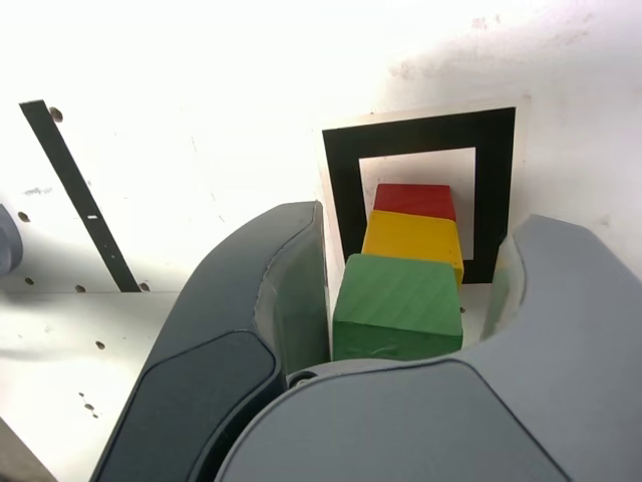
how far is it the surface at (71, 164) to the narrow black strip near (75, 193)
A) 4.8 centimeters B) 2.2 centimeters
B) 2.2 centimeters

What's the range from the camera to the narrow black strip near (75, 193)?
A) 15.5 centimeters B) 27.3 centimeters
B) 27.3 centimeters

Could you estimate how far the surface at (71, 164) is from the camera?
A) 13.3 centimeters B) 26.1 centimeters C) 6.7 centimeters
B) 26.1 centimeters

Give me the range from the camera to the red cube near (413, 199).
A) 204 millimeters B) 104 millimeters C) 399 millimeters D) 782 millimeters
A) 204 millimeters

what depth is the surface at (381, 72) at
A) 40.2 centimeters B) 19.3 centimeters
B) 19.3 centimeters

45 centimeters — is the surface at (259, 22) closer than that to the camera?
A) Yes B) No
A) Yes

